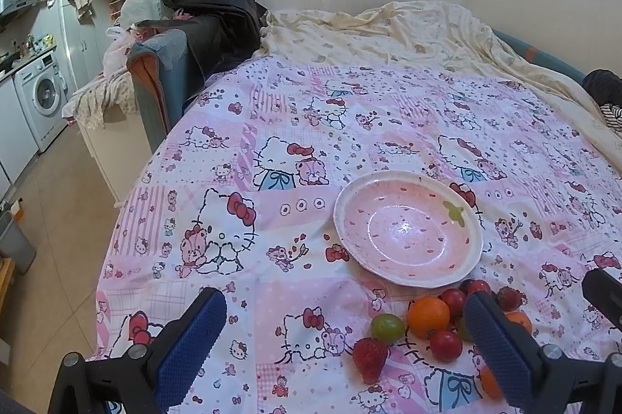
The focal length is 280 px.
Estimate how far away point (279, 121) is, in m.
0.500
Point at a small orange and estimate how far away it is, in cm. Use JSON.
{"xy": [429, 314], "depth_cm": 25.3}
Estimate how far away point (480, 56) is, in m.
1.115
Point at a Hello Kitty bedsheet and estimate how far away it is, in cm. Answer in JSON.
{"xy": [229, 207], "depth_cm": 33.9}
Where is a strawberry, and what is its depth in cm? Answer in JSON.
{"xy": [369, 351], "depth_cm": 22.2}
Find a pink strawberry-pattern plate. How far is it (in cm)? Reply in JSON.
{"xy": [406, 228], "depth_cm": 37.4}
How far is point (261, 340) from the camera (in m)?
0.234
